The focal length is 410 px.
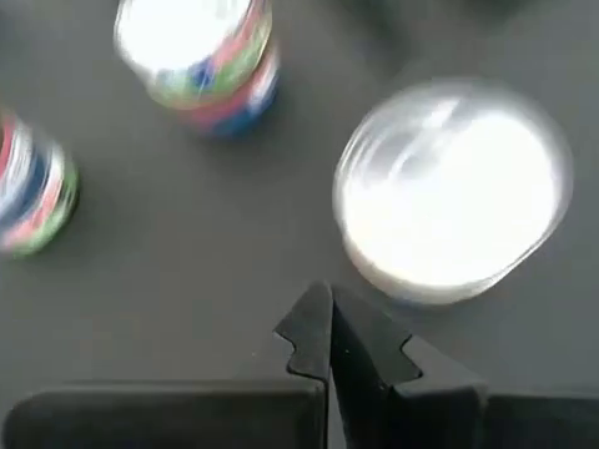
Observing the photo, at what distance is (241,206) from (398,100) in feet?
0.414

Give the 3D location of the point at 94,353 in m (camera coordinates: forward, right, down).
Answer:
(0.253, -0.131, 0.082)

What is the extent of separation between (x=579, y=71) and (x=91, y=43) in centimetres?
37.8

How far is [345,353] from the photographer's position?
0.084 meters

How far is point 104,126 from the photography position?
31.7cm

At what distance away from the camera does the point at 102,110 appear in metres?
0.323

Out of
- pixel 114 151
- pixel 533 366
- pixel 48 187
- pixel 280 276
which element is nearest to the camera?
pixel 533 366

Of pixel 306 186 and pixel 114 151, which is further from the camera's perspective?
pixel 114 151

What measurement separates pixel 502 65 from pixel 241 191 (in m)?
0.189

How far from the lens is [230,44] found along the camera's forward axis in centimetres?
22.5

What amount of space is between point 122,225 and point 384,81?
20.7cm

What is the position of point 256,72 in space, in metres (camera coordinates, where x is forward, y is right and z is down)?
(0.256, -0.027, -0.096)

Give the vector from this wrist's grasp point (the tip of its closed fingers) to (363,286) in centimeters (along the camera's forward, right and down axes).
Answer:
(12.5, 2.9, 1.6)

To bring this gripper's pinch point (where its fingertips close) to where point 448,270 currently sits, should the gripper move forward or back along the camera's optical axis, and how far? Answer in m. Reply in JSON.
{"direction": "forward", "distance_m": 0.053}

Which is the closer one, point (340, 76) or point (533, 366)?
point (533, 366)

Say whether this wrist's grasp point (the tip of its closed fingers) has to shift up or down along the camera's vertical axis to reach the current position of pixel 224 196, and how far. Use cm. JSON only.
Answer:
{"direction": "up", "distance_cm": 3.8}

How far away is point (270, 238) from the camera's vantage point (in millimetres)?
256

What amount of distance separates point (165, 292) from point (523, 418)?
24.8 centimetres

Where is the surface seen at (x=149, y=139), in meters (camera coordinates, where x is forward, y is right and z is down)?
(0.303, -0.114, -0.065)

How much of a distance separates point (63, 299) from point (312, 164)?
0.633ft

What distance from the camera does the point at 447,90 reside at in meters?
0.267

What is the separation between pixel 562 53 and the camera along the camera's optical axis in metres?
0.260

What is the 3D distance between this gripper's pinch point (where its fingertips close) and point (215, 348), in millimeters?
151

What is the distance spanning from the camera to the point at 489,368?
20.7 centimetres

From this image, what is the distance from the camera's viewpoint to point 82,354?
0.834 feet

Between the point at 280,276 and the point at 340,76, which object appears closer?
the point at 280,276

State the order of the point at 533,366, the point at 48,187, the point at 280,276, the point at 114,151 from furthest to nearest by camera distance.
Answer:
the point at 114,151 > the point at 48,187 > the point at 280,276 > the point at 533,366
